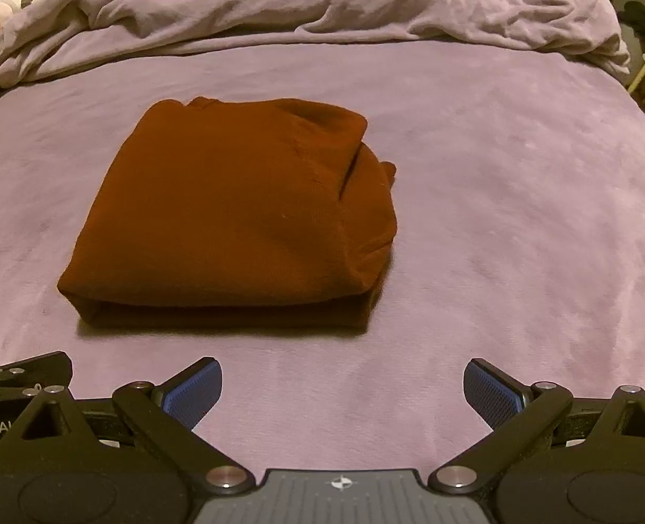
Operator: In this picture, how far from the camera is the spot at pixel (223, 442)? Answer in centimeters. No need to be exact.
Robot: About 21 cm from the camera.
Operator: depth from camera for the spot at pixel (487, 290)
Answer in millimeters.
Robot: Looks like 263 mm.
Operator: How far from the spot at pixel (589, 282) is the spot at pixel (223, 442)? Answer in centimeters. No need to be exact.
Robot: That's roughly 29 cm.
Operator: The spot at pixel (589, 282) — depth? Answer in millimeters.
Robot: I'd say 257 mm.
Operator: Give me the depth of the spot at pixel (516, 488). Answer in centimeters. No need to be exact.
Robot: Roughly 5 cm.
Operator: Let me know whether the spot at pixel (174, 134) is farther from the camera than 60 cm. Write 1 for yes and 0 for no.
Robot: 0
